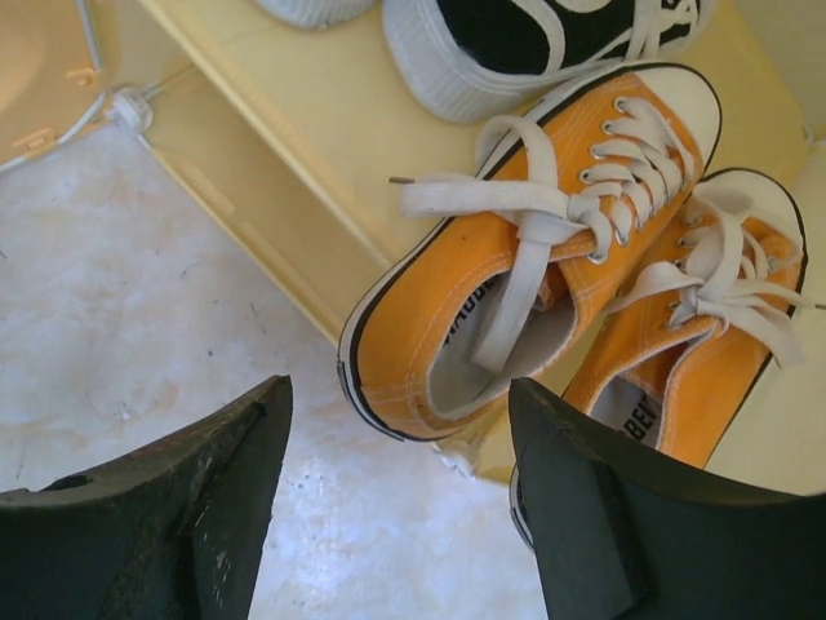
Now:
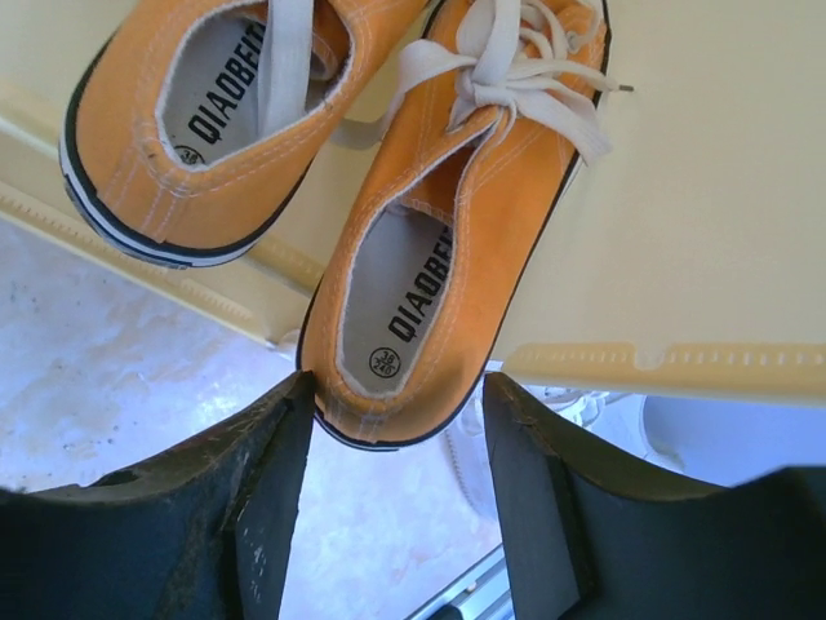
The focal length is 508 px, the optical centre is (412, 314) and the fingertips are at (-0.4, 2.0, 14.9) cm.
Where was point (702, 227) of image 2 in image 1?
out of view
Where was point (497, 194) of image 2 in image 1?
[700, 382]
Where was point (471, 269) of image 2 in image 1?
[676, 439]
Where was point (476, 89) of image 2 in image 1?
[699, 303]
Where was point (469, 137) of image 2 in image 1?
[688, 336]
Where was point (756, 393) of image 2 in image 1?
out of view
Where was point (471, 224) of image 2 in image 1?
[678, 401]
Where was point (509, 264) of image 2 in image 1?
[705, 439]
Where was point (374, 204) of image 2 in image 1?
[606, 374]
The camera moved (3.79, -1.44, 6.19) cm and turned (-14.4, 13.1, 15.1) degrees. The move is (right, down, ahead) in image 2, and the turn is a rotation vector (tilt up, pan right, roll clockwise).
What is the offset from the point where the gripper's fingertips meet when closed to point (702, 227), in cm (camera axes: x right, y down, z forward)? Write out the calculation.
Same point in image 1: out of view, so can't triangulate
Estimated depth ≈ 16.3 cm
Right of the camera = (x - centre x) * depth / focal length = (702 - 412) * 16.3 / 508 = 9.3 cm
Down from the camera = (y - centre y) * depth / focal length = (227 - 314) * 16.3 / 508 = -2.8 cm
From the fingertips = (right, down, depth) - fingertips = (9.3, -2.8, 16.3) - (-0.4, 2.0, 14.9) = (9.7, -4.8, 1.4) cm
Would closing now pinch that exact spot? no
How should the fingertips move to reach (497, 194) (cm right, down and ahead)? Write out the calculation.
Same point in image 1: (700, 382)
Lens distortion: small
With the camera's turn undone = (700, 382) rotated by (14.4, -13.1, -15.1) degrees = (556, 197)
Parallax in x = 556 - 497 = 59 px
Pixels from centre = 556 - 412 = 144 px
Depth = (focal length * move right - pixels from centre * move ahead) / parallax = (508 * 3.79 - 144 * 6.19) / 59 = (1925.32 - 891.36) / 59 = 1033.96 / 59 = 17.5 cm
Right of the camera = (x - centre x) * depth / focal length = (497 - 412) * 17.5 / 508 = 2.9 cm
Down from the camera = (y - centre y) * depth / focal length = (194 - 314) * 17.5 / 508 = -4.1 cm
From the fingertips = (right, down, depth) - fingertips = (2.9, -4.1, 17.5) - (-0.4, 2.0, 14.9) = (3.3, -6.1, 2.6) cm
Would closing now pinch that exact spot? no
